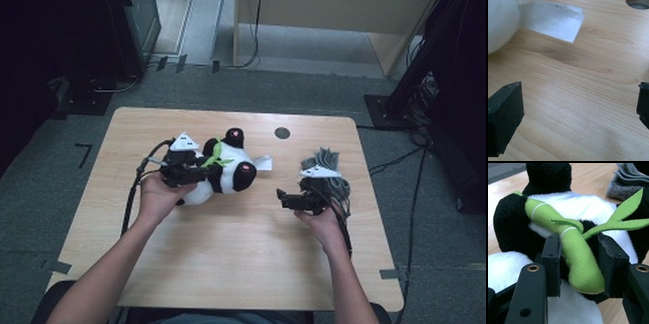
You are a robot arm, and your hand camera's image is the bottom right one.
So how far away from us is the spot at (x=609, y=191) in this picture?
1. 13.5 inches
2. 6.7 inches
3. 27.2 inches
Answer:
1
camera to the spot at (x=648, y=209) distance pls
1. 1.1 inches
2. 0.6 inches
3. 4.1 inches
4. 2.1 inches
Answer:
3
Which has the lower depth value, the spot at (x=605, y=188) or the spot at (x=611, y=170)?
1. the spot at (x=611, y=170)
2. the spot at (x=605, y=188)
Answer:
2
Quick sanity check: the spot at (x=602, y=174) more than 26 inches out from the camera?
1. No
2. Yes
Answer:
1
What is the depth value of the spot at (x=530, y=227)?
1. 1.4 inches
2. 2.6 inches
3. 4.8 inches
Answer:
3
